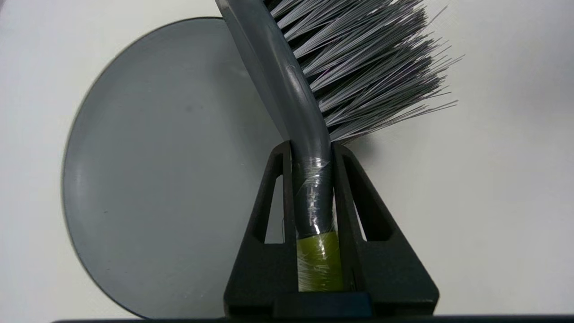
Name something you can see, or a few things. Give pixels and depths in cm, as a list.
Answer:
- black bristles (367, 62): 12.9 cm
- plate (171, 179): 23.2 cm
- olive-green handle (319, 264): 10.6 cm

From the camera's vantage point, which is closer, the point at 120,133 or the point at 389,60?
the point at 389,60

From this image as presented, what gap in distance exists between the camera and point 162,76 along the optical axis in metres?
0.242

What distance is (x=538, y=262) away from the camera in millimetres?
162

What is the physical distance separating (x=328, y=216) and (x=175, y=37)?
0.670ft

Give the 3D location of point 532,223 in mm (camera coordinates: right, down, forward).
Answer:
(139, 33, 165)

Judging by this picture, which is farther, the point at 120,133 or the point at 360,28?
the point at 120,133

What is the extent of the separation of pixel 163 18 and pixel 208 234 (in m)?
0.205

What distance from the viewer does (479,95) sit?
18.1cm

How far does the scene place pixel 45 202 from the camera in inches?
11.11

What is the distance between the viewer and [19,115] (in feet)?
1.018

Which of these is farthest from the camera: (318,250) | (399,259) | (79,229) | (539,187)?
(79,229)

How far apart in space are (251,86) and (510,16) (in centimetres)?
17.7

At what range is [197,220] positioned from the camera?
22.1 centimetres

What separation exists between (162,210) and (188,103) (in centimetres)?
8.9

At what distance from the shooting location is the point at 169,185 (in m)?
0.232

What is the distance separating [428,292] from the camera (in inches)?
2.60

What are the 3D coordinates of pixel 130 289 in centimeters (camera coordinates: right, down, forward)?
(-12.0, 9.2, 21.3)
